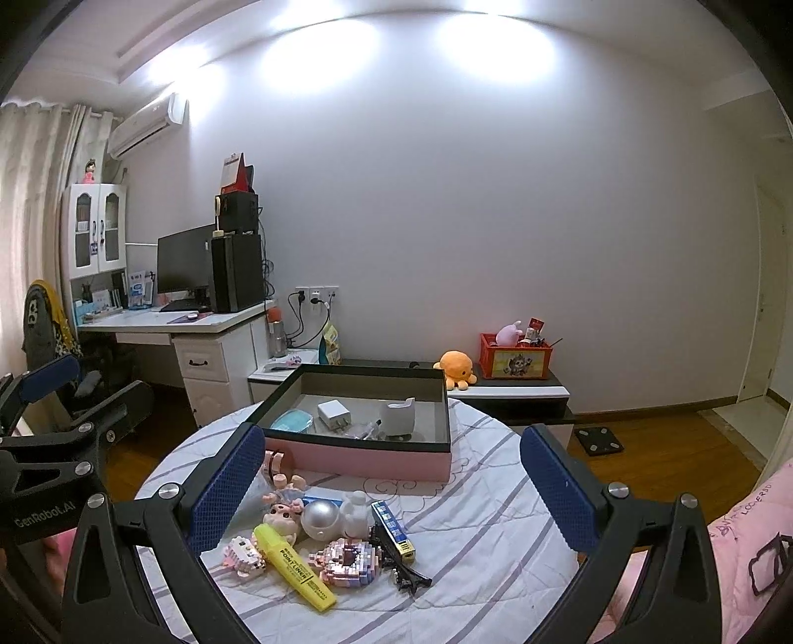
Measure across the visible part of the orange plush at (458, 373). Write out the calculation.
Actual size ≈ 18.0 cm
Opposite edges: (445, 352), (467, 388)
Apparent size = √((467 - 445)² + (388 - 352)²) = 42 px
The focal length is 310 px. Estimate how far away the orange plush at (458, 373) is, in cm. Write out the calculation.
Distance = focal length × actual size / apparent size = 310 × 18.0 / 42 = 132.9 cm
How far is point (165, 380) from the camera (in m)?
1.984
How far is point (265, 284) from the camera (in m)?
1.579
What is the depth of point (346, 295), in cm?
155.1
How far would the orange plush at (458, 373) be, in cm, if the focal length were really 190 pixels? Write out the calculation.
Distance = focal length × actual size / apparent size = 190 × 18.0 / 42 = 81.4 cm
